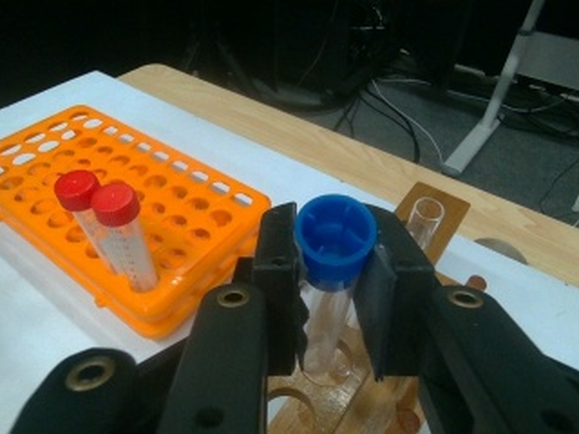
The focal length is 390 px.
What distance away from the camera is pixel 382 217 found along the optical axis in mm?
98

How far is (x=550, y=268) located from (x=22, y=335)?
0.413 m

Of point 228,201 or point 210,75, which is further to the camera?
point 210,75

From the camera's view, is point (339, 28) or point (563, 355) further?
point (339, 28)

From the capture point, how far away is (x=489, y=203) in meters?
0.394

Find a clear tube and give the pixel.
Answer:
(333, 237)

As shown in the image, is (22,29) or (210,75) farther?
(210,75)

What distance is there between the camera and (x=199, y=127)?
17.52 inches

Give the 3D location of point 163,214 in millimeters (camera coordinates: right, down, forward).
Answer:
(-90, -2, 280)

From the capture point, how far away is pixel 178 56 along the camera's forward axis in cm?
152.4

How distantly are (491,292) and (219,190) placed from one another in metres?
0.235

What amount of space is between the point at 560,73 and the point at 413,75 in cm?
70.7

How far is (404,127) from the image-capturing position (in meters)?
1.617

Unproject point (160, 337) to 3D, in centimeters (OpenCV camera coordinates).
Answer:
(-8.2, 7.6, 24.7)

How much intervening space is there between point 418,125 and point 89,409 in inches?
67.97

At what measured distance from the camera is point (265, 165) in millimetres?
398

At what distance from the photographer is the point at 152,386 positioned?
0.206ft

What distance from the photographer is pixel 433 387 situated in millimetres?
71
